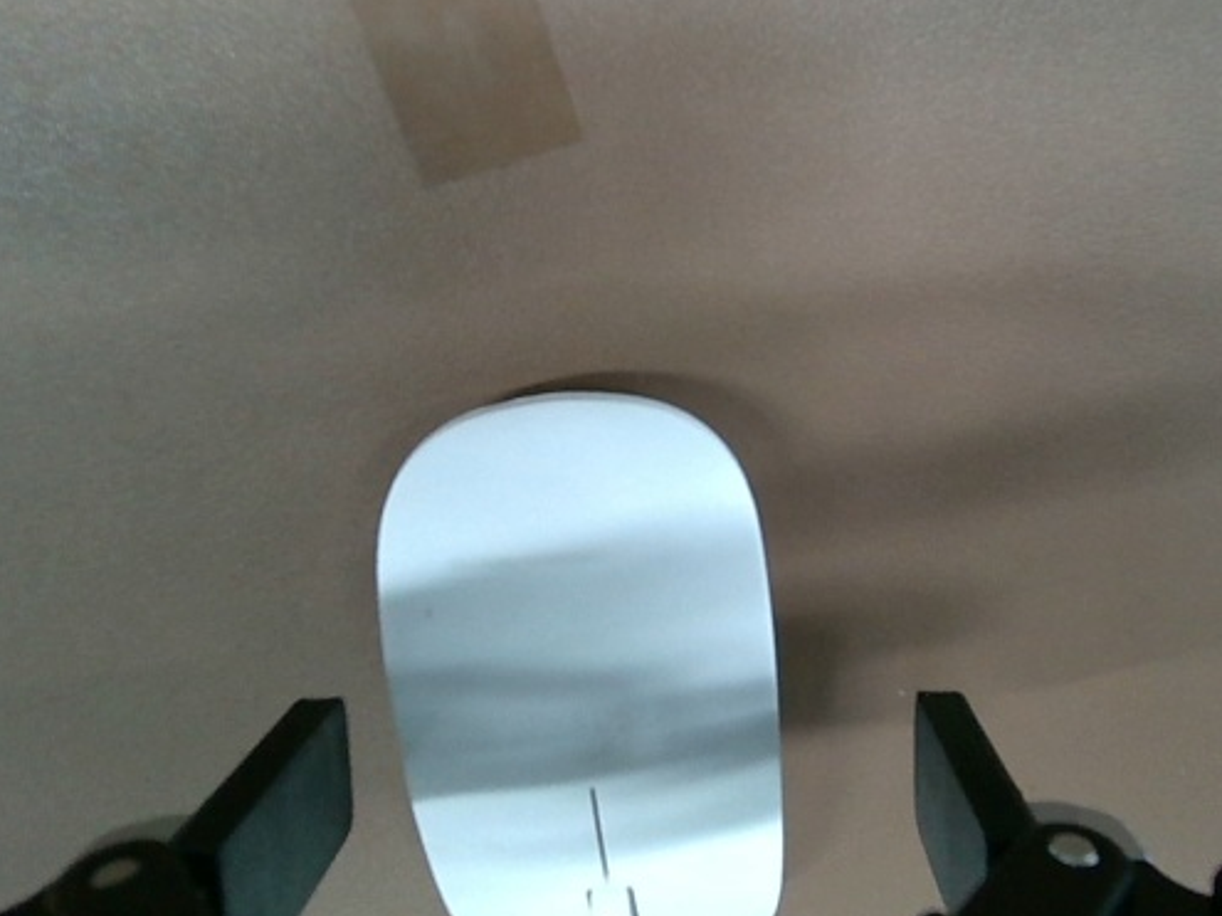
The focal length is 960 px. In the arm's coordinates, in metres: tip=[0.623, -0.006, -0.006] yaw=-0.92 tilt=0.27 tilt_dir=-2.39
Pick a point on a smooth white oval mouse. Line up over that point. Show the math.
Smooth white oval mouse: pixel (581, 635)
Going straight down, the gripper lands at: (636, 713)
Error right in the picture ~ -0.008 m
Error up in the picture ~ 0.025 m
Picture right, in the arm's axes = (cos(yaw), sin(yaw)) = (cos(-0.92), sin(-0.92)) = (0.606, -0.796)
Picture up, in the arm's axes = (-sin(yaw), cos(yaw)) = (0.796, 0.606)
Move = error right * picture right + error up * picture up = -0.008 * (0.606, -0.796) + 0.025 * (0.796, 0.606) = (0.015, 0.022) m
New position = tip + move = (0.623, -0.006) + (0.015, 0.022) = (0.638, 0.016) m
Length of the move = sqrt(0.015**2 + 0.022**2) = 0.027 m
Already lined up (within 0.02 m)? 0.027 >= 0.02, so no
